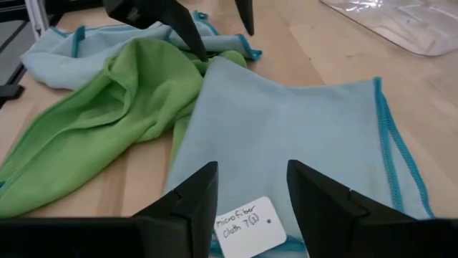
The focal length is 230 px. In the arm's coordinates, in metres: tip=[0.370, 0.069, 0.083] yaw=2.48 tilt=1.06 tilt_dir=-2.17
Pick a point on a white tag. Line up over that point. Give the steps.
White tag: at (248, 223)
Spot straight below the gripper: (257, 229)
Gap right in the picture ≈ -0.007 m
Gap up in the picture ≈ 0.004 m
Picture right, in the arm's axes = (cos(yaw), sin(yaw)) = (cos(2.48), sin(2.48)) = (-0.789, 0.614)
Picture up, in the arm's axes = (-sin(yaw), cos(yaw)) = (-0.614, -0.789)
Move = gap right · picture right + gap up · picture up = -0.007 · (-0.789, 0.614) + 0.004 · (-0.614, -0.789) = (0.003, -0.007) m
Goal = tip + move = (0.370, 0.069) + (0.003, -0.007) = (0.373, 0.062) m
Length of the move = √(0.003² + (-0.007)²) = 0.008 m
Lined up before the move (within 0.02 m)? 0.008 < 0.02, so yes
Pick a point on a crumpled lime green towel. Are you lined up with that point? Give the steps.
Crumpled lime green towel: at (122, 107)
Spot straight below the gripper: (257, 229)
Gap right in the picture ≈ -0.139 m
Gap up in the picture ≈ 0.125 m
Picture right, in the arm's axes = (cos(yaw), sin(yaw)) = (cos(2.48), sin(2.48)) = (-0.789, 0.614)
Picture up, in the arm's axes = (-sin(yaw), cos(yaw)) = (-0.614, -0.789)
Move = gap right · picture right + gap up · picture up = -0.139 · (-0.789, 0.614) + 0.125 · (-0.614, -0.789) = (0.033, -0.184) m
Goal = tip + move = (0.370, 0.069) + (0.033, -0.184) = (0.403, -0.115) m
Length of the move = √(0.033² + (-0.184)²) = 0.187 m
Lined up (within 0.02 m)? 0.187 ≥ 0.02, so no
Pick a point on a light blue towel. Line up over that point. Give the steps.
Light blue towel: at (286, 129)
Spot straight below the gripper: (257, 229)
Gap right in the picture ≈ 0.036 m
Gap up in the picture ≈ 0.100 m
Picture right, in the arm's axes = (cos(yaw), sin(yaw)) = (cos(2.48), sin(2.48)) = (-0.789, 0.614)
Picture up, in the arm's axes = (-sin(yaw), cos(yaw)) = (-0.614, -0.789)
Move = gap right · picture right + gap up · picture up = 0.036 · (-0.789, 0.614) + 0.100 · (-0.614, -0.789) = (-0.090, -0.057) m
Goal = tip + move = (0.370, 0.069) + (-0.090, -0.057) = (0.280, 0.012) m
Length of the move = √((-0.090)² + (-0.057)²) = 0.107 m
Lined up before the move (within 0.02 m)? 0.107 ≥ 0.02, so no
